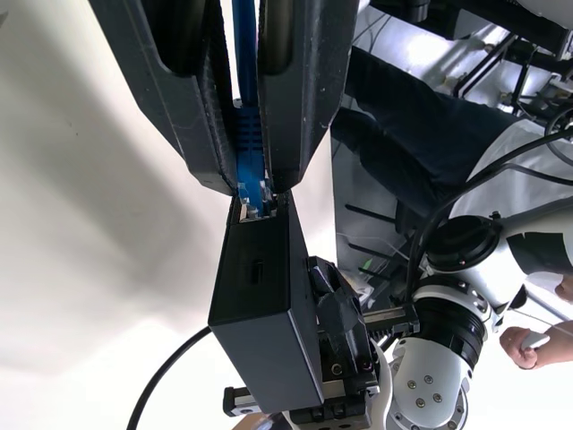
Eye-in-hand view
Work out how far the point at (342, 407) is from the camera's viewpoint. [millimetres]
roughly 154 millimetres
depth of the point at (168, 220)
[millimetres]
roughly 237 millimetres
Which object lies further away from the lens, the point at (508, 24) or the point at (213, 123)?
the point at (508, 24)
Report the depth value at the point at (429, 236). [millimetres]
roughly 310 millimetres
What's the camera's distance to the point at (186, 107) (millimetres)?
roughly 61 millimetres
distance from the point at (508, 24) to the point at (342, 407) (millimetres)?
roughly 593 millimetres
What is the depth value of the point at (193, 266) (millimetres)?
roughly 278 millimetres
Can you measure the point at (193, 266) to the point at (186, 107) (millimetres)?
roughly 232 millimetres
